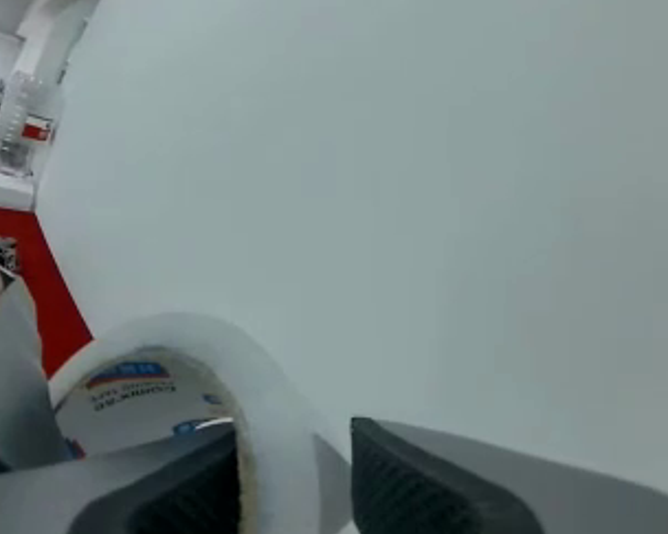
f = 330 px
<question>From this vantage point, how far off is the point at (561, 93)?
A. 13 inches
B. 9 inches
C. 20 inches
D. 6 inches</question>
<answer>A.</answer>
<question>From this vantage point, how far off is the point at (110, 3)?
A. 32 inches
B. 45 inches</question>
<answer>B.</answer>
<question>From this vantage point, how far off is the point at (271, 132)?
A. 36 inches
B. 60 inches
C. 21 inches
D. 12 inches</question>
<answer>C.</answer>
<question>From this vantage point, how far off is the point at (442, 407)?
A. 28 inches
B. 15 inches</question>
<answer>B.</answer>
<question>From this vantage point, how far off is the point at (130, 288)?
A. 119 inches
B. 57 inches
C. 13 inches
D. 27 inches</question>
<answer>D.</answer>
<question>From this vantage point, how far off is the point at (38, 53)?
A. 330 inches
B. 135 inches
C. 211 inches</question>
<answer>B.</answer>
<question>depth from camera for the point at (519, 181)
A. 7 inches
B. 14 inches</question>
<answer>B.</answer>
